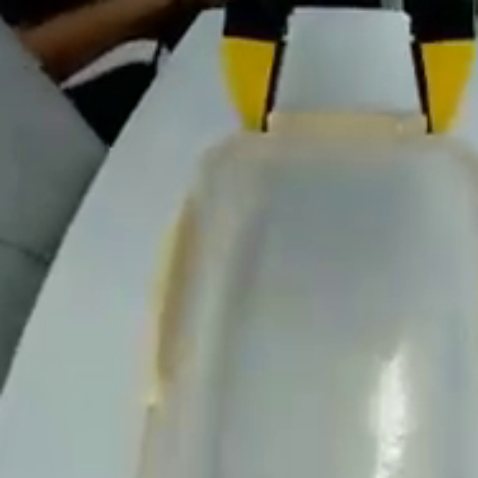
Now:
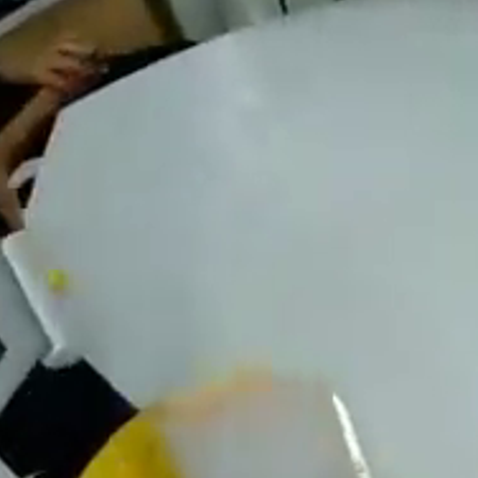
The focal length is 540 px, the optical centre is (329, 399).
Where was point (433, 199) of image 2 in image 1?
out of view
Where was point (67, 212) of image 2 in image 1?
[177, 164]
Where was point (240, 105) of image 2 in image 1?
hidden
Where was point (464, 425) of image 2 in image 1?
out of view
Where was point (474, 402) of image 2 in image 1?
out of view
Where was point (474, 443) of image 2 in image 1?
out of view
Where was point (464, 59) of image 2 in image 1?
out of view
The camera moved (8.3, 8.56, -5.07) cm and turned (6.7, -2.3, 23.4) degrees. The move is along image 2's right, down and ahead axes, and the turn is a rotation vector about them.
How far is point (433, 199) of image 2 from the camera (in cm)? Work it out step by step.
Same point in image 1: out of view, so can't triangulate
Depth ≈ 28.9 cm
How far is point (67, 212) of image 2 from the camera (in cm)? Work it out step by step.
Same point in image 1: (177, 164)
Lens distortion: too large to triangulate
Depth ≈ 38.1 cm
